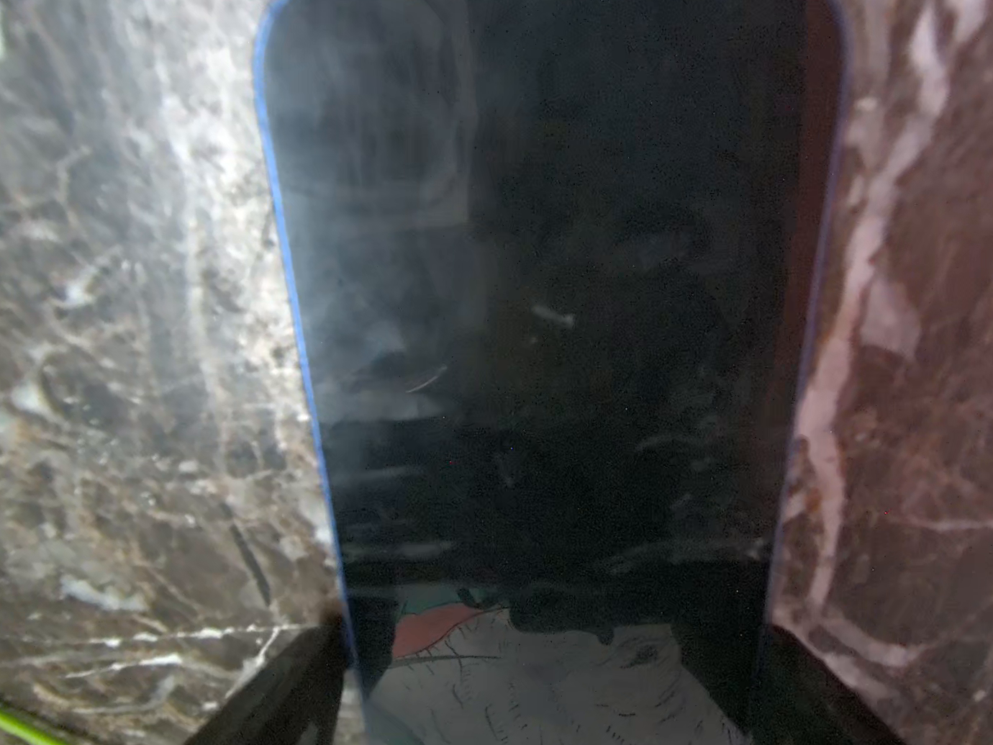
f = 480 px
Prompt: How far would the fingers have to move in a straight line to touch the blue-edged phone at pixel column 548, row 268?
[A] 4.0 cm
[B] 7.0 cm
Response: [B]

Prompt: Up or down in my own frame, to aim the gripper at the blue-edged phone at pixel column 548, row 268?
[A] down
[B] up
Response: [B]

